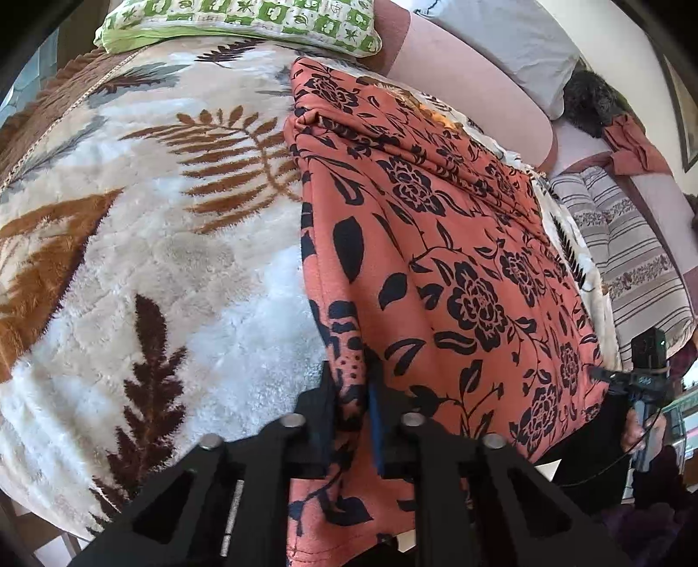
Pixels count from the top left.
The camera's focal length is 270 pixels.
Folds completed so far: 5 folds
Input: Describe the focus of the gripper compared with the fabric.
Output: Gripper blurry, fabric fairly sharp.
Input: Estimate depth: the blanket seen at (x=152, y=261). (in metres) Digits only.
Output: 0.110
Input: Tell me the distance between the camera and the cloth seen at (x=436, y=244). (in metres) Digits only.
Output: 0.192
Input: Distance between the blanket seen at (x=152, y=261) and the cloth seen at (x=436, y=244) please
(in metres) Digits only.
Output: 0.188
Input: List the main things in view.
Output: A red cloth with a black floral pattern, a cream blanket with leaf designs, several pillows or cushions, black gripper jaws, and a hand holding a black device are in view.
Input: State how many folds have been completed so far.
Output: 5 folds have been completed so far.
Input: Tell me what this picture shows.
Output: A black gripper is at the edge of a red floral cloth spread over a leaf-patterned blanket, while a hand holds another black device on the right.
